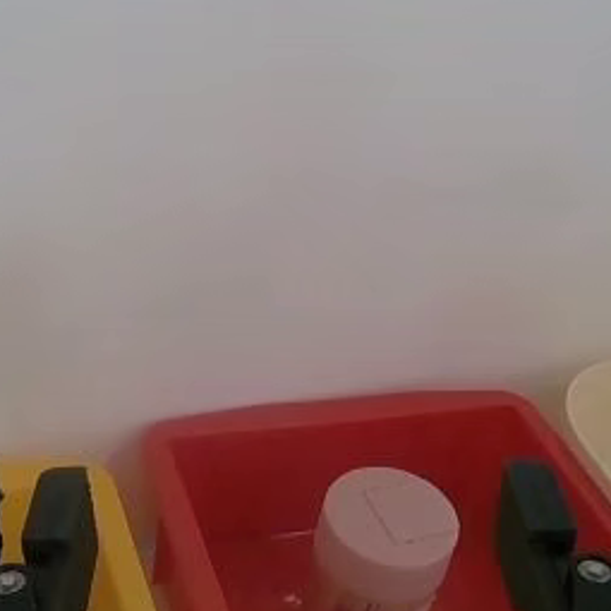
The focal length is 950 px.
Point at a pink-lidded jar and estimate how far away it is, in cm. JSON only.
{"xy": [384, 542], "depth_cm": 34.1}
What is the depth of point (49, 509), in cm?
16.5
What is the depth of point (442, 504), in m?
0.359
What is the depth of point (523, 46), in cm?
34.6
